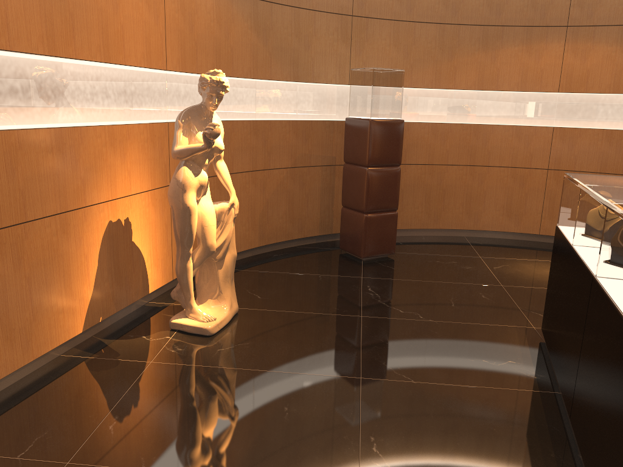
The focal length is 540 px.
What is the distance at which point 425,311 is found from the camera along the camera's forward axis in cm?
443

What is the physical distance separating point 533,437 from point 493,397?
393 mm

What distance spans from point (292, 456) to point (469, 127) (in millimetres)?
5184

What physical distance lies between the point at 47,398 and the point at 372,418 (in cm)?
180

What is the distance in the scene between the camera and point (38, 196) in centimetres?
311

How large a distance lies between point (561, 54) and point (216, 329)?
17.1ft

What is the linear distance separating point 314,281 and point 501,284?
1807 millimetres

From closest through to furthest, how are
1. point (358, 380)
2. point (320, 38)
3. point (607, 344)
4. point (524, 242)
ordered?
point (607, 344)
point (358, 380)
point (320, 38)
point (524, 242)

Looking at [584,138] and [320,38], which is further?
[584,138]

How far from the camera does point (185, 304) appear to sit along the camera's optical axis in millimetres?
3984

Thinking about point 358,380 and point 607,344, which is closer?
point 607,344

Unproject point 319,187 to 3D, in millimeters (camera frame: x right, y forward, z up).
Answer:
(89, 6286, 535)

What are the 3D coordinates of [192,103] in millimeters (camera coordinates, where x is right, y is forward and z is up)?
(-1033, 4685, 1133)

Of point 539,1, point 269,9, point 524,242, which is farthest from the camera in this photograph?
point 524,242

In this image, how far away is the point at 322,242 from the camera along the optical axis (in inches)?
258

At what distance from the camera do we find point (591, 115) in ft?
20.9

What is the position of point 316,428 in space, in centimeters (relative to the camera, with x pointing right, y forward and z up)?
(3, 279, -101)

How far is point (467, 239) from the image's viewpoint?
271 inches

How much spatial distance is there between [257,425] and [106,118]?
2242 mm

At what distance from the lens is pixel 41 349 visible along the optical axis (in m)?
3.25

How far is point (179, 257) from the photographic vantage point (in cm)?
380

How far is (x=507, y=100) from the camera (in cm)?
659

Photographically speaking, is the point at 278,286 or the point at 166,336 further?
the point at 278,286
